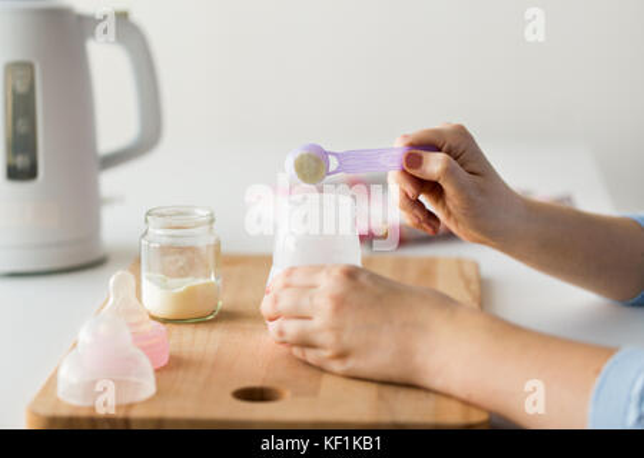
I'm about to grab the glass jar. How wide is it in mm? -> 66
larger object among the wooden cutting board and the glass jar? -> wooden cutting board
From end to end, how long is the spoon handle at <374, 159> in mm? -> 88
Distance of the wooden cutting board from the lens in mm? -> 1054
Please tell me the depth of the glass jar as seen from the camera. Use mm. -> 1184
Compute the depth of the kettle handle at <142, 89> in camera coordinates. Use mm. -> 1455
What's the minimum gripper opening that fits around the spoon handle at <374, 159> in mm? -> 18
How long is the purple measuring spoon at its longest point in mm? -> 120
